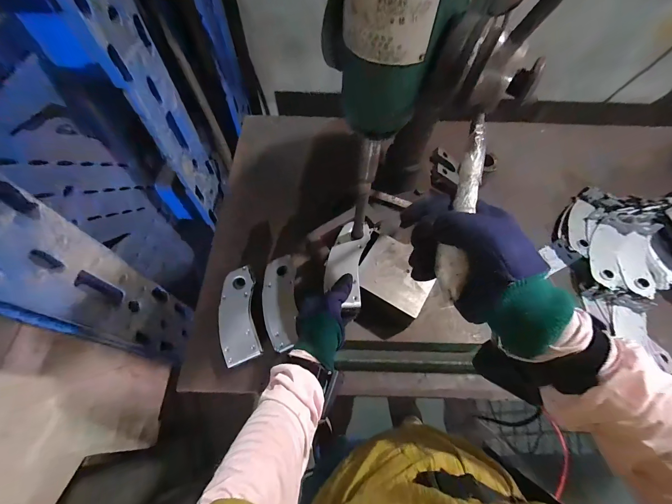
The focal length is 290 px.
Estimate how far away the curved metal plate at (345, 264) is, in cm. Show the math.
Opposite edges: (365, 223), (351, 309)
Actual size ≈ 15.5 cm
Size in pixels = √((365 - 351)² + (309 - 223)²) = 87 px
Distance = focal length · actual size / size in pixels = 290 · 15.5 / 87 = 51.7 cm
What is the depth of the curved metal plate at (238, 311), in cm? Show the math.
Opposite edges: (232, 271), (243, 363)
Actual size ≈ 17.5 cm
Size in pixels = √((243 - 232)² + (363 - 271)²) = 93 px
Distance = focal length · actual size / size in pixels = 290 · 17.5 / 93 = 54.6 cm
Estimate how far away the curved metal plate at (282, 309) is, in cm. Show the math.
Opposite edges: (277, 257), (281, 352)
Actual size ≈ 18.4 cm
Size in pixels = √((281 - 277)² + (352 - 257)²) = 95 px
Distance = focal length · actual size / size in pixels = 290 · 18.4 / 95 = 56.2 cm
